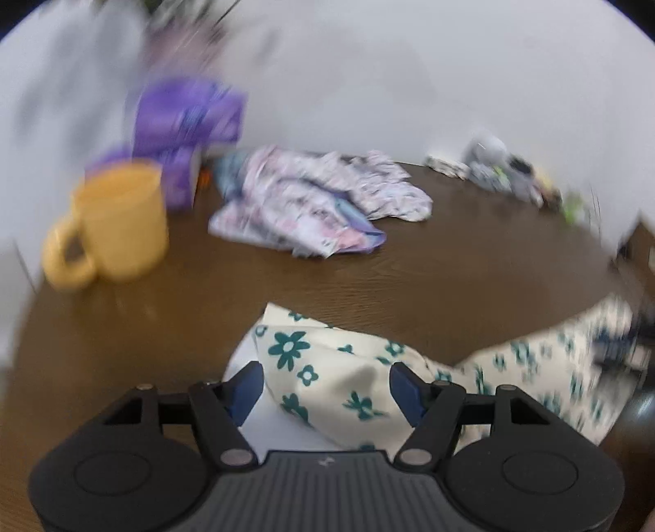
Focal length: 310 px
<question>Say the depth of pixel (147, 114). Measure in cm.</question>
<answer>About 23.4 cm.</answer>
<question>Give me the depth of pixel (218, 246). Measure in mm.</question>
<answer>About 297 mm.</answer>
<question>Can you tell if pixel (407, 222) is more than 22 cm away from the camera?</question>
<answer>Yes.</answer>
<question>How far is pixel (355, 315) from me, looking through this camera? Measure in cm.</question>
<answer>About 26.5 cm.</answer>
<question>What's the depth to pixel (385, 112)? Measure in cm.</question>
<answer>About 53.9 cm.</answer>
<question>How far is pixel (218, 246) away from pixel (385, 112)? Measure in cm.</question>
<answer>About 46.8 cm.</answer>
